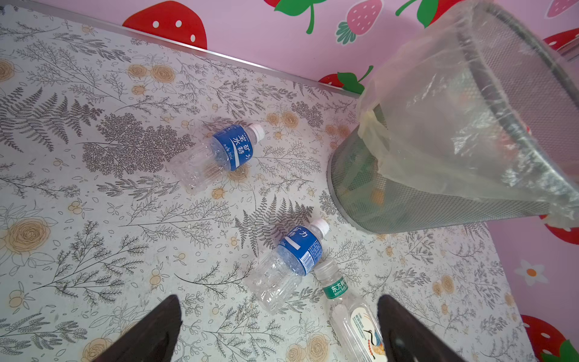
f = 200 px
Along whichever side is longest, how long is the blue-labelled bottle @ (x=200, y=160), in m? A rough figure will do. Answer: Approximately 0.16 m.
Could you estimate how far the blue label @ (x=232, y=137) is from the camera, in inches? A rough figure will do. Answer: Approximately 13 in.
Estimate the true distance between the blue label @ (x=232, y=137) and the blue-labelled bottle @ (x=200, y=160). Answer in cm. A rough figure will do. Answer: Approximately 7 cm.
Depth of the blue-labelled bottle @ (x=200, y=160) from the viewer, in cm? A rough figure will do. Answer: Approximately 35 cm.
